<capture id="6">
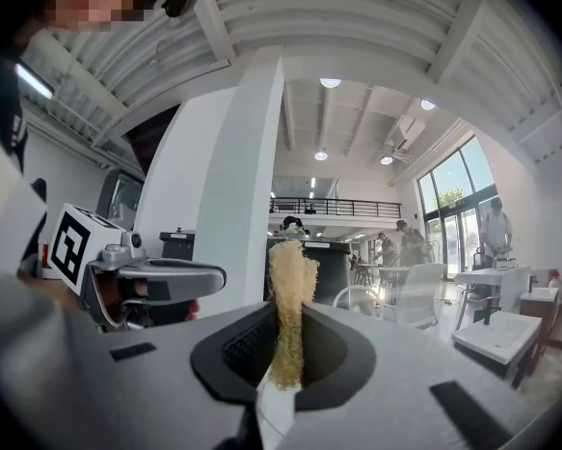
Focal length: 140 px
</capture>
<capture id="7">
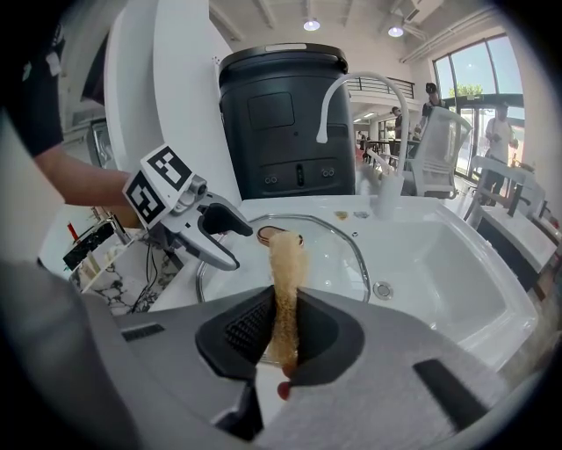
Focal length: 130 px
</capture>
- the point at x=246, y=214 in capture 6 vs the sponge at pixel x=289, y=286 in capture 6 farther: The point at x=246, y=214 in capture 6
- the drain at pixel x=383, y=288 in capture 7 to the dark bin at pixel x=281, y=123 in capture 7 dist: 0.59 m
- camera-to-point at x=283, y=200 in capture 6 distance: 7.02 m
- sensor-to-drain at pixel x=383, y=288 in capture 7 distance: 0.26 m
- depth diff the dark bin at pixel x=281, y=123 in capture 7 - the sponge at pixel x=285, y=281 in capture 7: 0.32 m
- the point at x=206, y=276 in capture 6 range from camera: 0.12 m
